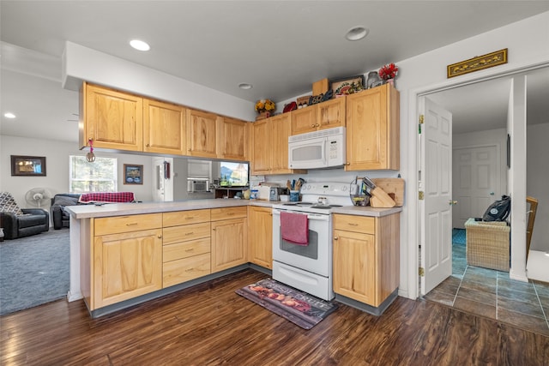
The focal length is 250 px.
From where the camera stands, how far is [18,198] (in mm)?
6348

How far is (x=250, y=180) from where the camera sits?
4.06 meters

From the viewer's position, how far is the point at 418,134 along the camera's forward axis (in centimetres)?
246

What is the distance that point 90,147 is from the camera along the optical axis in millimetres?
2391

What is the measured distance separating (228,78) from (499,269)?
4.32 meters

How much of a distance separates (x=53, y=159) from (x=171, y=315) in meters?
7.19

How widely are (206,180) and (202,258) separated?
1807mm

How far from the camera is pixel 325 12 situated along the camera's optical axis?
182 cm

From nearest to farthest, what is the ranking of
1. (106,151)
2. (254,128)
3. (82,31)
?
(82,31) < (106,151) < (254,128)

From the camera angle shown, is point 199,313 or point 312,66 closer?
point 199,313

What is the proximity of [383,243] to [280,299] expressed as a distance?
1.10m

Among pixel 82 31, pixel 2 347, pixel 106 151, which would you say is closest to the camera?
pixel 2 347

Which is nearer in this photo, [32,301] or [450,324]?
[450,324]

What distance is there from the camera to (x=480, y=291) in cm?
265

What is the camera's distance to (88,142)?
237cm

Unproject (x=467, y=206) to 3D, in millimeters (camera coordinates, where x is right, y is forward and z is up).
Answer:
(4673, 5953, -560)

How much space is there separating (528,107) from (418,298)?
3.85m

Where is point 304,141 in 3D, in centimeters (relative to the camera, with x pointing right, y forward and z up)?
(36, 298, 51)

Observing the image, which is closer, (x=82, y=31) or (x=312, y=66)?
(x=82, y=31)

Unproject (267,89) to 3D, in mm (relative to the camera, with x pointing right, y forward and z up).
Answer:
(-98, 3328, 1263)

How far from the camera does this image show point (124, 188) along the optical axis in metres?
7.56

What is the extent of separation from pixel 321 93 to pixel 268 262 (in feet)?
7.07

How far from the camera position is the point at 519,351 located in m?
1.68
